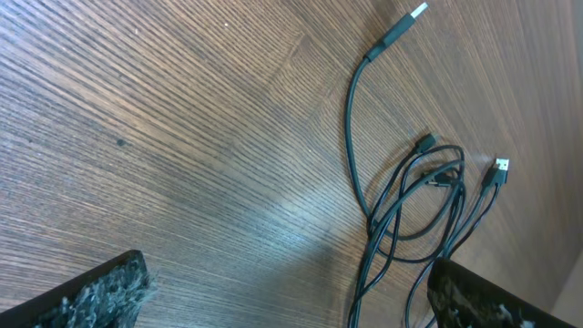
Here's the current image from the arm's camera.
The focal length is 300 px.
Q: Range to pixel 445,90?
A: 25.6 cm
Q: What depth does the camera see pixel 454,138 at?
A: 28.3 cm
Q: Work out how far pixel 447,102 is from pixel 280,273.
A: 20.5 cm
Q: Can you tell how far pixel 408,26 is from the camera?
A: 20.3 cm
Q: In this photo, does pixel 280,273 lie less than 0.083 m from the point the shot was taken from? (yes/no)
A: no
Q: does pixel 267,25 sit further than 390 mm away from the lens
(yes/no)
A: no
